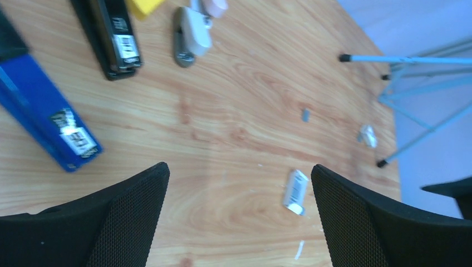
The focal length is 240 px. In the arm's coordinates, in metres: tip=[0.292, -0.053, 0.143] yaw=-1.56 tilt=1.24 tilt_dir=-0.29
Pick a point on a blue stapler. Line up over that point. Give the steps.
Blue stapler: pixel (33, 100)
Spot straight below the gripper: (153, 177)
Error right in the image ≈ -0.106 m
Error up in the image ≈ 0.040 m
Image right, in the arm's axes = (cos(yaw), sin(yaw)) = (cos(-1.56), sin(-1.56)) = (0.011, -1.000)
Image up, in the arm's axes = (-sin(yaw), cos(yaw)) = (1.000, 0.011)
Move = error right × image right + error up × image up = -0.106 × (0.011, -1.000) + 0.040 × (1.000, 0.011) = (0.039, 0.106) m
Target = tip + move = (0.292, -0.053) + (0.039, 0.106) = (0.331, 0.053) m
Distance to move = √(0.039² + 0.106²) = 0.113 m
Lined up already (within 0.02 m)? 0.113 ≥ 0.02, so no
